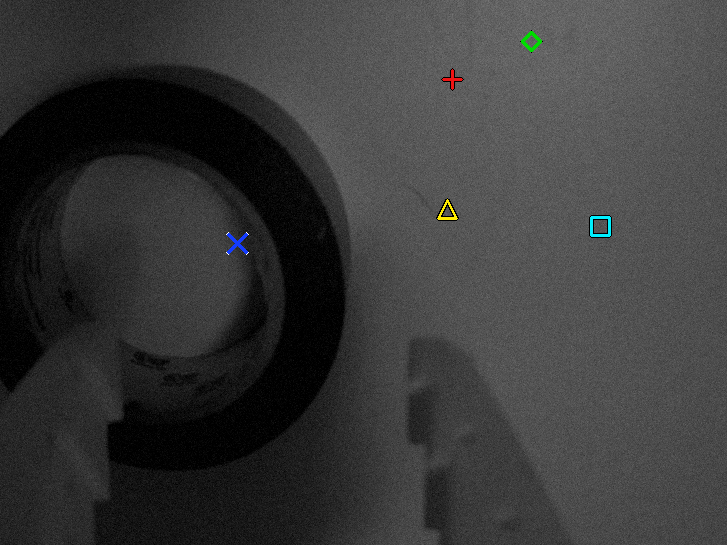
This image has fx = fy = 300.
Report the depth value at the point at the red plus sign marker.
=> 10 centimetres, roughly.
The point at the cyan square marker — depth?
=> Somewhere near 11 centimetres.
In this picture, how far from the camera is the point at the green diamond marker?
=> The point at the green diamond marker sits about 10 centimetres away.
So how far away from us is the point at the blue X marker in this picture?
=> I'd estimate 12 centimetres.
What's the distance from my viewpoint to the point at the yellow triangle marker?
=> Somewhere near 11 centimetres.
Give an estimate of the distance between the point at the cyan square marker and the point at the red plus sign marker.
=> Somewhere around 7 centimetres.
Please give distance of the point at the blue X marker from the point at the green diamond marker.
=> I get 12 centimetres.
